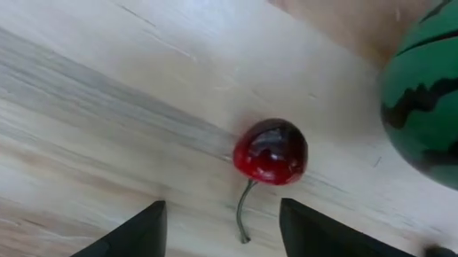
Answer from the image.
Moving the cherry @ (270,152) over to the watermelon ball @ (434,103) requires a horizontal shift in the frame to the right.
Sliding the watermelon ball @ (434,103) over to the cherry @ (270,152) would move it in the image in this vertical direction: down.
